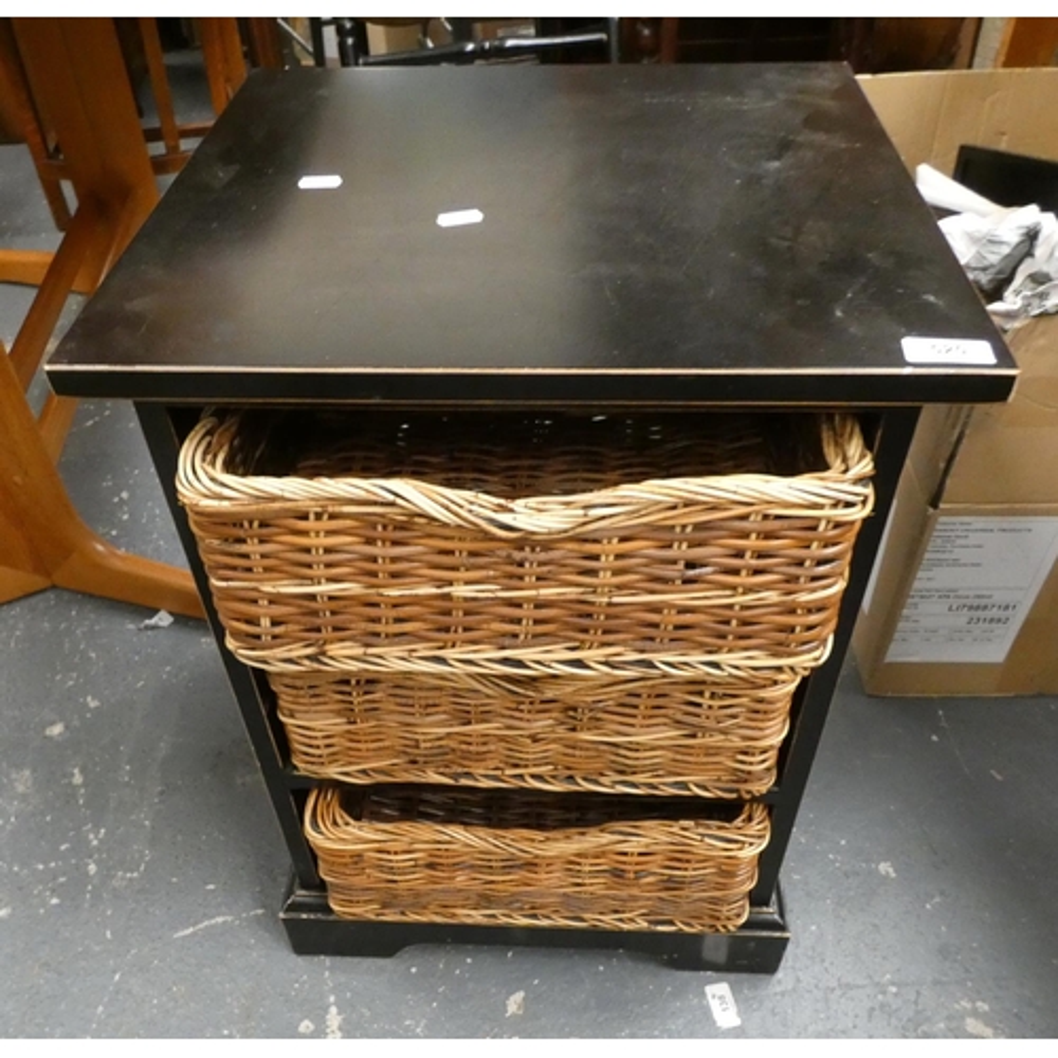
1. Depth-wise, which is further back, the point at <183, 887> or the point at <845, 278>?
The point at <183, 887>
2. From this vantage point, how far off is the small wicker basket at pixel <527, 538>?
0.782 m
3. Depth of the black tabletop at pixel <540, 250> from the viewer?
0.847 m
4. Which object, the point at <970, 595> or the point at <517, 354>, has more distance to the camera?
The point at <970, 595>
